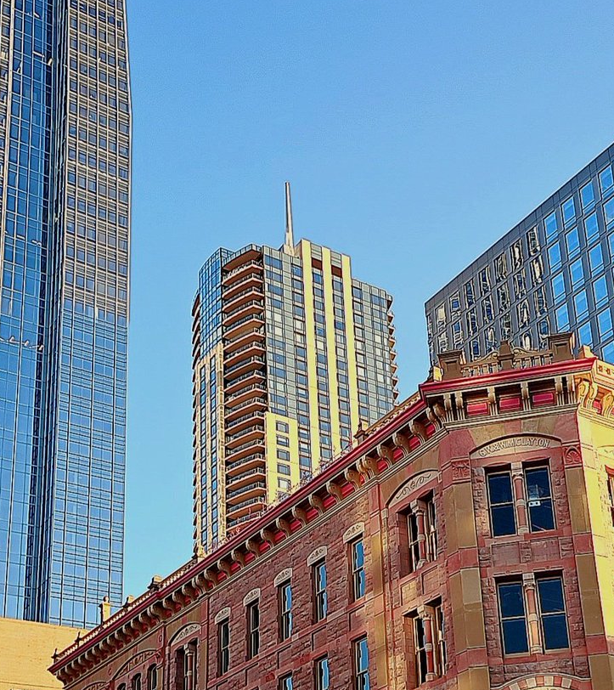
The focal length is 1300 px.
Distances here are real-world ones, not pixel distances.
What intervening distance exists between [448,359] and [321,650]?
1214cm

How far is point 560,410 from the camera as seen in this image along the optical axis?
42.6 metres

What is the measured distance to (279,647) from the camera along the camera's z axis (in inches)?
2008

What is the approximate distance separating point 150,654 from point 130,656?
2625 mm

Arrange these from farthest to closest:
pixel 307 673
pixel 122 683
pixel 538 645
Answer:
pixel 122 683 → pixel 307 673 → pixel 538 645

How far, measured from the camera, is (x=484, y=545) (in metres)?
41.3

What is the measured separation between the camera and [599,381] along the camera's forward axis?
4292 centimetres

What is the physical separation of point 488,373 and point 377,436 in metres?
5.30

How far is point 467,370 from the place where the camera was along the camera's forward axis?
44.4m

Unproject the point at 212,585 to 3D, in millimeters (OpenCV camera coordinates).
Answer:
(-4137, 10546, 57566)

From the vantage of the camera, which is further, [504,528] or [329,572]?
[329,572]

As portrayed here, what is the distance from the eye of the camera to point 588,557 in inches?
1581

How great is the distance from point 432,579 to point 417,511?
2707 mm

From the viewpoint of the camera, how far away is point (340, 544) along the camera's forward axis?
4863cm

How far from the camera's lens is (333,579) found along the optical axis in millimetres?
48608

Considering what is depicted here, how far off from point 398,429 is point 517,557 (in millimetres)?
6674

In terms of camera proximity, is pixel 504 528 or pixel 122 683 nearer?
pixel 504 528

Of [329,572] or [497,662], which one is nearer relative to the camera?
[497,662]

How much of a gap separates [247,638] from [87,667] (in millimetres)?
17882

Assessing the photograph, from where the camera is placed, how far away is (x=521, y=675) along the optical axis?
38992mm

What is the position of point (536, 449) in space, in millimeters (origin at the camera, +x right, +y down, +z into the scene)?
(7472, 3420, 42357)

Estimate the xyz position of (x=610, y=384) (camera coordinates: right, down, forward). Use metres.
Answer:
(10.11, 1.32, 43.26)

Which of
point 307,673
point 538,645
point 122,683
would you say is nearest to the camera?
point 538,645
